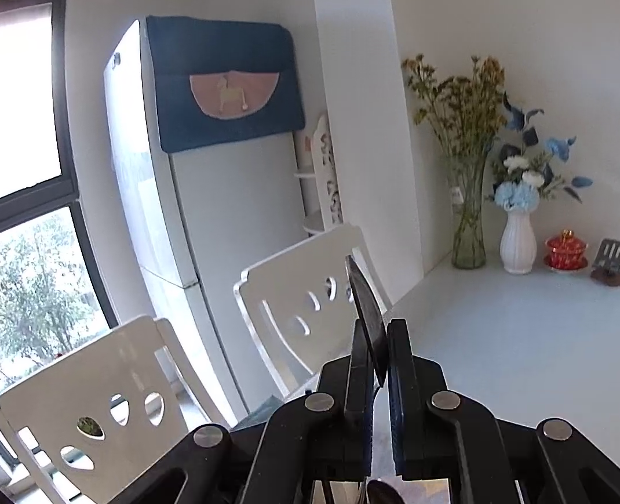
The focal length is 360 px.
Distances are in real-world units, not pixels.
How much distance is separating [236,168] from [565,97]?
95.4 cm

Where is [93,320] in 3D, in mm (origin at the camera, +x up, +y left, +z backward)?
(-351, 1134, -1574)

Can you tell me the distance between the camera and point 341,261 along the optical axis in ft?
2.67

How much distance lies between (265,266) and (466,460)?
0.63 metres

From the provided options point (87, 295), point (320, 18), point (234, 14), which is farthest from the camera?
point (87, 295)

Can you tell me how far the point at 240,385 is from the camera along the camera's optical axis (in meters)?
1.20

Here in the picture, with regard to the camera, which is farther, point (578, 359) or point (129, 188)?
point (129, 188)

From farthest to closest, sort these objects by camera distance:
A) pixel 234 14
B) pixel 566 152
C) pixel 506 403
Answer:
pixel 234 14
pixel 566 152
pixel 506 403

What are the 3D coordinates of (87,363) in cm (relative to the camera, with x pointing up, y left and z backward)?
(-16.8, 34.9, -45.2)

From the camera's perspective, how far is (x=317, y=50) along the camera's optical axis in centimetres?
107.7

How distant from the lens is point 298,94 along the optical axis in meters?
1.18

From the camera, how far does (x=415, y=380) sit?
8.5cm

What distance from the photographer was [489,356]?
0.52 metres

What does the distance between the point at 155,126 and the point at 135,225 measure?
0.48 meters

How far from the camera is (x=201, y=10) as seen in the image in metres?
1.40

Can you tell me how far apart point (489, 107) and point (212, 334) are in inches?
40.83

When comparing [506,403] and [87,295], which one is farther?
[87,295]

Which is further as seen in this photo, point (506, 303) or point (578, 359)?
point (506, 303)

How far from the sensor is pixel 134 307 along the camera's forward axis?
156.7 centimetres

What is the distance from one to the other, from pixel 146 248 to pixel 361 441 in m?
1.30

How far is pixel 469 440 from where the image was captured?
0.199 ft

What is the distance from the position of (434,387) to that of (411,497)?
13.30 inches

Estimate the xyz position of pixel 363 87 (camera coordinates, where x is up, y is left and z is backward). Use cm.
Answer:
(40.2, -11.9, -80.4)
